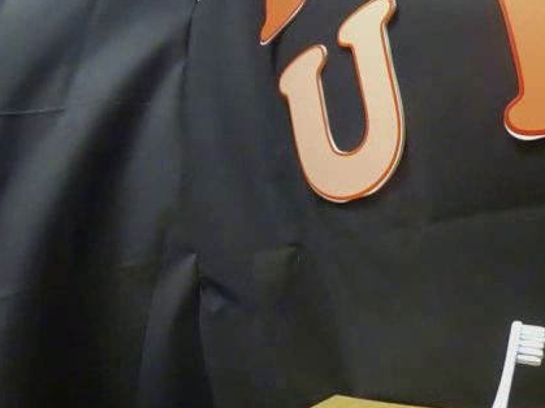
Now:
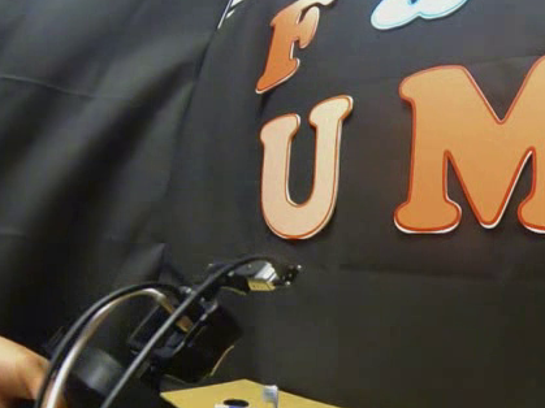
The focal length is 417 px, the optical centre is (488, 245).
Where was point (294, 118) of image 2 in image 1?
[318, 50]
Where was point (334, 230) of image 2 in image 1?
[412, 169]
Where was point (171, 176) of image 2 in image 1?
[182, 169]
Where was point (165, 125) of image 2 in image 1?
[162, 114]
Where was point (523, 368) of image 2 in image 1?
out of view
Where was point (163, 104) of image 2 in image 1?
[153, 92]
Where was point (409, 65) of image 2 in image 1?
out of view
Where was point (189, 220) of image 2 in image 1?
[215, 213]
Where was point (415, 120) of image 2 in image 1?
out of view
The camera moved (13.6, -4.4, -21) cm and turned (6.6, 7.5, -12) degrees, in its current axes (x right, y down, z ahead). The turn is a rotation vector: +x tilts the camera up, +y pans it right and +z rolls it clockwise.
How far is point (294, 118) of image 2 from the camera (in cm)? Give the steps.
Match in image 1: (318, 50)
Lens distortion: too large to triangulate
Depth by eye ≈ 77.4 cm
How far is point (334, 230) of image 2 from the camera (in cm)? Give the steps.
Match in image 1: (412, 169)
Lens distortion: too large to triangulate
Depth by eye ≈ 71.4 cm
